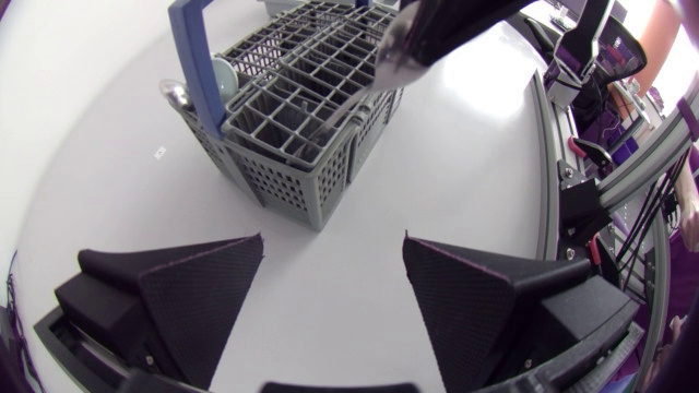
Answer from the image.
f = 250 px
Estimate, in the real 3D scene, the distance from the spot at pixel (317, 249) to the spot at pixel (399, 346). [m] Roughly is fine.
0.12 m
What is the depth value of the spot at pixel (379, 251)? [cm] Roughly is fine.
23 cm
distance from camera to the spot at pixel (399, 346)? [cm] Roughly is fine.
19 cm
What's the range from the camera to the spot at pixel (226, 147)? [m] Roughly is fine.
0.15 m
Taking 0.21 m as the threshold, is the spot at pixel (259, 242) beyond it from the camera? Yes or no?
no
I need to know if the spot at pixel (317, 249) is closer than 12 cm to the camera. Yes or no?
no
